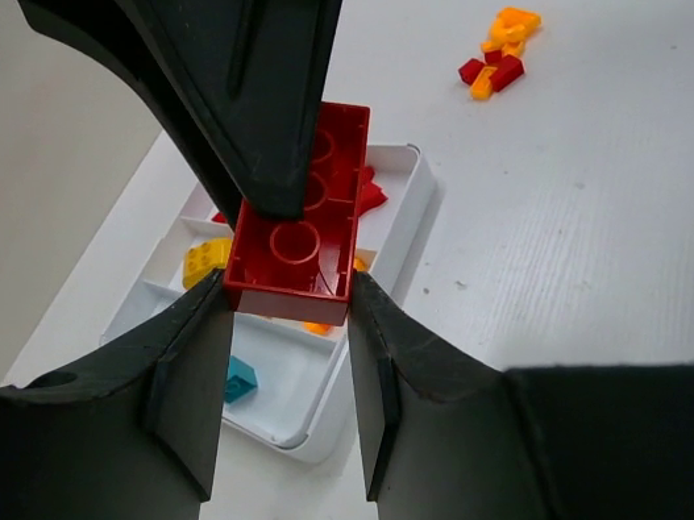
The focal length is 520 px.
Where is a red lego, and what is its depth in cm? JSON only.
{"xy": [510, 67], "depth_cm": 47.7}
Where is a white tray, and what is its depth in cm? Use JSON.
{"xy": [291, 357], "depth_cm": 43.2}
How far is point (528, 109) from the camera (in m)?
0.459
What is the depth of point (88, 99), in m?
0.668
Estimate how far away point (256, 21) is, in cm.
13.9
